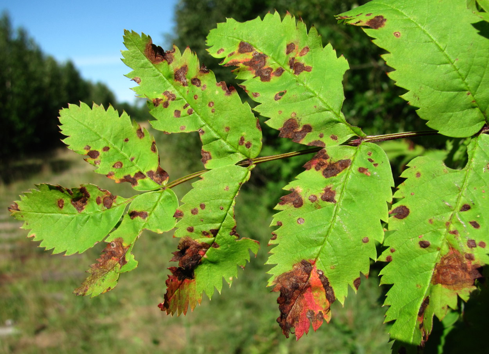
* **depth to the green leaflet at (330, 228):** 3.4 in
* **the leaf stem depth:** 3.8 in
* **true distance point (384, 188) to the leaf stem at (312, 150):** 0.8 in
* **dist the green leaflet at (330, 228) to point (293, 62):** 1.6 in
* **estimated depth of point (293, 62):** 3.7 in
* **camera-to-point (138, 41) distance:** 3.7 in
